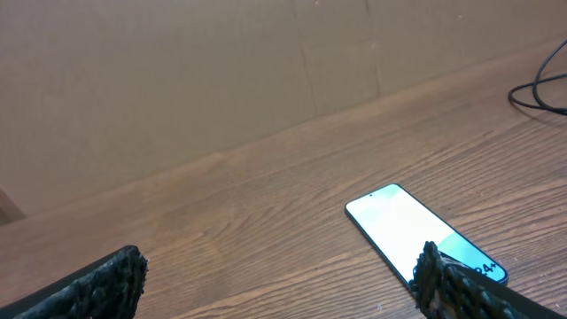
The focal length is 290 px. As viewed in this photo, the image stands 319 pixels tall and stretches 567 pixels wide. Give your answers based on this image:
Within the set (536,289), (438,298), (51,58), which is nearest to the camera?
(438,298)

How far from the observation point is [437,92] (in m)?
0.580

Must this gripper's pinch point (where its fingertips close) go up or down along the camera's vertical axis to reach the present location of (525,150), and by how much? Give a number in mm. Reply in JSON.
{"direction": "up", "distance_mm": 46}

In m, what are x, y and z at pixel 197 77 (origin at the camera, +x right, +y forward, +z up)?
(-0.170, 0.561, 0.161)

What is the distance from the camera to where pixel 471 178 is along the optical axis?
34.5cm

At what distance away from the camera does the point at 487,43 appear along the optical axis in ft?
2.077

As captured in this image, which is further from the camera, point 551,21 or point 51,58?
point 551,21

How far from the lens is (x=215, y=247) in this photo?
36.9 centimetres

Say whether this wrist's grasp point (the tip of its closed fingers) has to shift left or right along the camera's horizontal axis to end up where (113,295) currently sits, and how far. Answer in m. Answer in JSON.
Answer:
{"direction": "left", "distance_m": 0.047}

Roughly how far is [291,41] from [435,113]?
0.300 meters

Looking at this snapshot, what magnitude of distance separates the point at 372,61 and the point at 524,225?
16.99 inches

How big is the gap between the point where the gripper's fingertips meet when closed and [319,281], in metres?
0.211

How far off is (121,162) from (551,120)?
74.9 cm

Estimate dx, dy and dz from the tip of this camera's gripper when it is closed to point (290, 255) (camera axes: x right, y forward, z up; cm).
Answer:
(0.7, 22.9, -7.4)

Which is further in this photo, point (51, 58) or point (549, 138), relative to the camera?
point (51, 58)

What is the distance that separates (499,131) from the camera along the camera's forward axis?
41.1 cm

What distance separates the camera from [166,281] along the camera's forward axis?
34.3cm

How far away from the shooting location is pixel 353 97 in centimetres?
63.2

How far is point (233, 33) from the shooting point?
540 mm

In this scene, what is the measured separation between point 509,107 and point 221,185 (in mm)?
490

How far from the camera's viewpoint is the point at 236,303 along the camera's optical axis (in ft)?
0.949

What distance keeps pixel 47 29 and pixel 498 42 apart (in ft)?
2.939

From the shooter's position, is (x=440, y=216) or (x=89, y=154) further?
(x=89, y=154)

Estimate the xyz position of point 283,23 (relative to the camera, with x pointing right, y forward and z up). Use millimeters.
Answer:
(-1, 548, 261)

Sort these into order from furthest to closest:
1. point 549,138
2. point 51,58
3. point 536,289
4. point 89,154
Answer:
1. point 89,154
2. point 51,58
3. point 549,138
4. point 536,289

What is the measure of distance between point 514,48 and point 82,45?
2.936ft

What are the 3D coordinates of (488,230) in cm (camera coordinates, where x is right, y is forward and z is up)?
(20.0, 27.9, -6.9)
